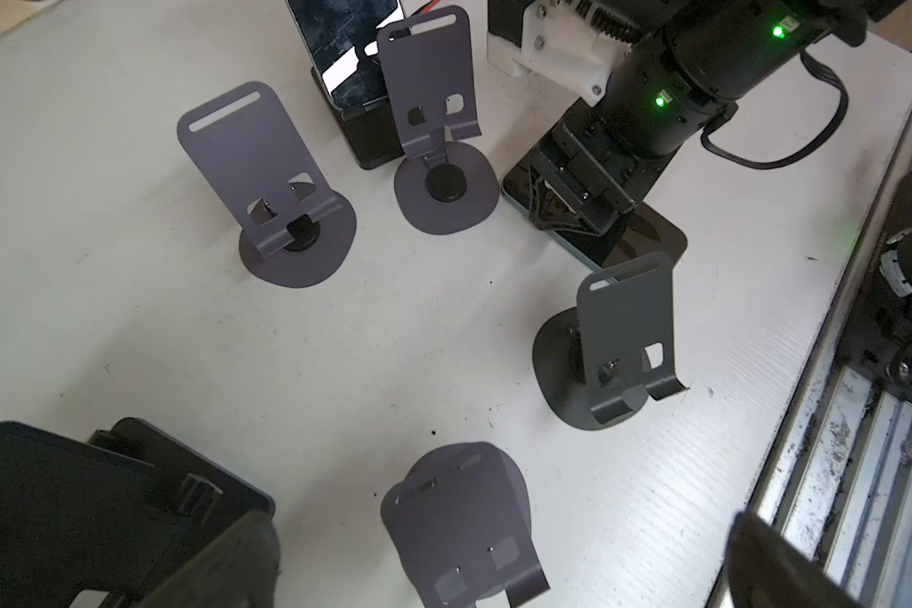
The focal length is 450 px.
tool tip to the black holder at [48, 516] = 22 centimetres
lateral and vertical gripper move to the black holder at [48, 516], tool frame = Left: 19 centimetres, down: 8 centimetres
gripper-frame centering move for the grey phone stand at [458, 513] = Left: 2 centimetres, down: 10 centimetres
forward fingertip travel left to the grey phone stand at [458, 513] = 8 centimetres
